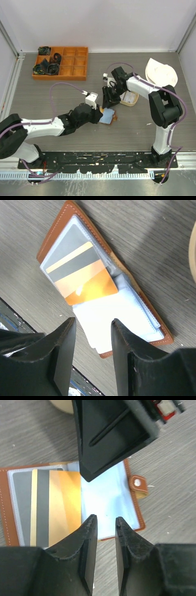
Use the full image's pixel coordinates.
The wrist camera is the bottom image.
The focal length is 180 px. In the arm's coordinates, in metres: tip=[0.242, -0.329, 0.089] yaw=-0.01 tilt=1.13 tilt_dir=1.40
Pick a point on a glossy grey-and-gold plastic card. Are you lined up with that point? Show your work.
Glossy grey-and-gold plastic card: pixel (53, 506)
Where the gripper would land if it went straight down: (87, 526)
Error right in the picture ≈ -0.041 m
Error up in the picture ≈ 0.020 m
Picture right, in the arm's axes = (cos(yaw), sin(yaw)) = (cos(-0.01), sin(-0.01)) = (1.000, -0.010)
Picture up, in the arm's axes = (-sin(yaw), cos(yaw)) = (0.010, 1.000)
Move = error right * picture right + error up * picture up = -0.041 * (1.000, -0.010) + 0.020 * (0.010, 1.000) = (-0.041, 0.020) m
Goal = tip + move = (0.242, -0.329) + (-0.041, 0.020) = (0.201, -0.309) m
Length of the move = sqrt((-0.041)^2 + 0.020^2) = 0.046 m
Lined up (within 0.02 m)? 0.046 >= 0.02, so no
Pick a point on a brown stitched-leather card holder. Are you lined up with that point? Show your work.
Brown stitched-leather card holder: pixel (106, 498)
Where the gripper would land if it went straight down: (87, 526)
Error right in the picture ≈ 0.020 m
Error up in the picture ≈ 0.033 m
Picture right, in the arm's axes = (cos(yaw), sin(yaw)) = (cos(-0.01), sin(-0.01)) = (1.000, -0.010)
Picture up, in the arm's axes = (-sin(yaw), cos(yaw)) = (0.010, 1.000)
Move = error right * picture right + error up * picture up = 0.020 * (1.000, -0.010) + 0.033 * (0.010, 1.000) = (0.020, 0.033) m
Goal = tip + move = (0.242, -0.329) + (0.020, 0.033) = (0.262, -0.296) m
Length of the move = sqrt(0.020^2 + 0.033^2) = 0.039 m
Lined up (within 0.02 m)? 0.039 >= 0.02, so no
